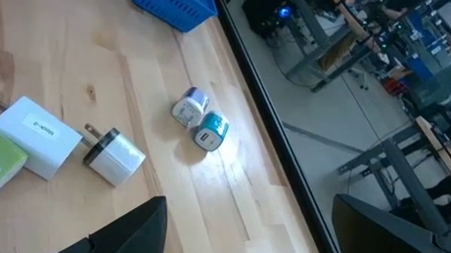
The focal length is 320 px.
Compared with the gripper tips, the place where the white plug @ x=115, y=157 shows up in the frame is higher.
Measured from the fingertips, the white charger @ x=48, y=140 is 169 millimetres away.
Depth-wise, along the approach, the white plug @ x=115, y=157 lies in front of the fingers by 126 millimetres.
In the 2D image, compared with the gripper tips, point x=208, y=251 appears lower.
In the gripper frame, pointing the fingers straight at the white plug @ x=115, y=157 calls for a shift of 94 millimetres to the left and 27 millimetres down.
